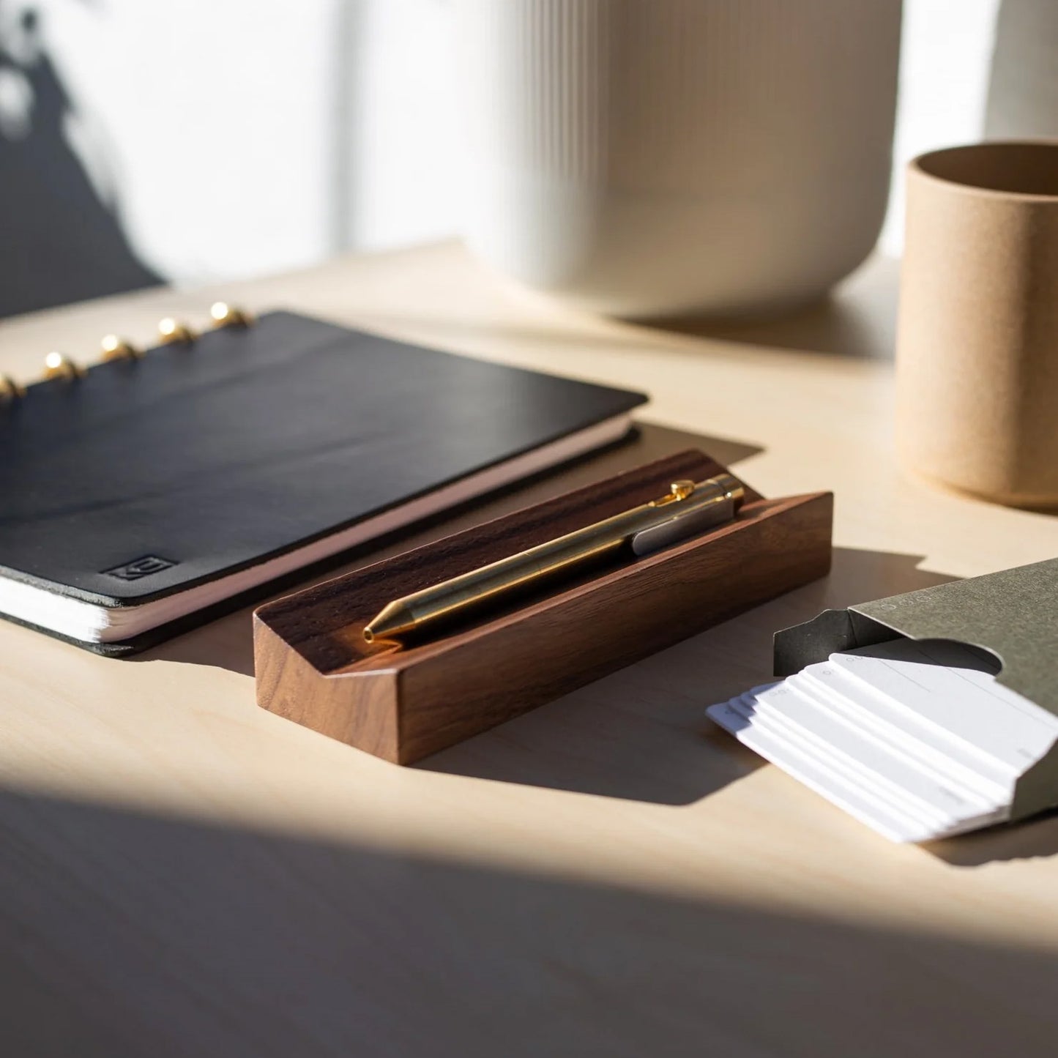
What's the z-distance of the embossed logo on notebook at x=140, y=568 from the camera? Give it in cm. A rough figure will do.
64 centimeters, roughly.
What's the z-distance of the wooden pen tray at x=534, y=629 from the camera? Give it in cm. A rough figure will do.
59 centimeters, roughly.
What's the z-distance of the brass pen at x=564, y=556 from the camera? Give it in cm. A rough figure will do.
62 centimeters, roughly.
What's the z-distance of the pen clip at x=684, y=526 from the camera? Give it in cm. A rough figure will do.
65 centimeters, roughly.
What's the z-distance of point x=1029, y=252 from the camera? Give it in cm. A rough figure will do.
68 centimeters, roughly.
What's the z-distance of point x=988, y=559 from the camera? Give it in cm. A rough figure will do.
69 centimeters, roughly.
